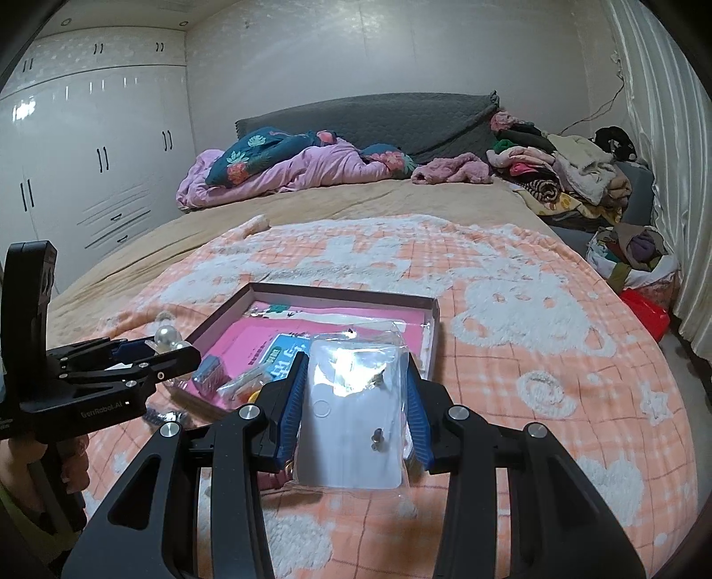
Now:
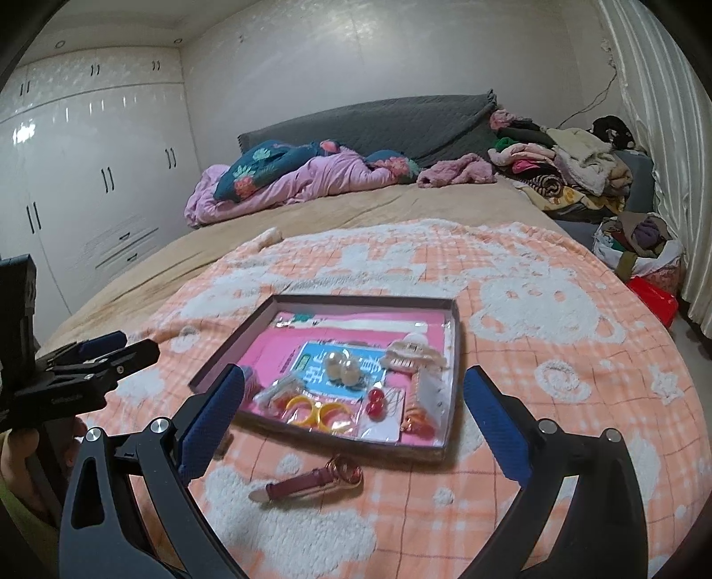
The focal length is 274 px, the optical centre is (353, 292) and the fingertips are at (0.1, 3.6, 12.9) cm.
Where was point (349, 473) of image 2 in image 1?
[307, 476]
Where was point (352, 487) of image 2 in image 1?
[311, 492]
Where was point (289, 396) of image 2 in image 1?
[253, 390]
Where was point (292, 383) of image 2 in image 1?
[258, 376]
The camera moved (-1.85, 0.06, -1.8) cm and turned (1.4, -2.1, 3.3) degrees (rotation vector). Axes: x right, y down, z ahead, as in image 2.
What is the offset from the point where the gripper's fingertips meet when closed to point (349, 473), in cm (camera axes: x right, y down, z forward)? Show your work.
In image 1: (307, 476)
Lens distortion: too large to triangulate
Depth ≈ 20.1 cm
Right of the camera ≈ -0.4 cm
Down from the camera ≈ 15.7 cm
From the fingertips = (right, down, depth) - fingertips = (-0.4, 15.7, 20.1) - (0.1, 3.6, 12.9) = (-0.5, 12.1, 7.2) cm
If I closed now, would that point be between the fingertips? no
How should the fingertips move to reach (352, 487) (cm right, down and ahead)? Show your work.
In image 1: (311, 492)
Lens distortion: too large to triangulate
Depth ≈ 19.1 cm
Right of the camera ≈ -0.1 cm
Down from the camera ≈ 16.7 cm
From the fingertips = (right, down, depth) - fingertips = (-0.1, 16.7, 19.1) - (0.1, 3.6, 12.9) = (-0.2, 13.1, 6.2) cm
If I closed now, would that point be between the fingertips? no
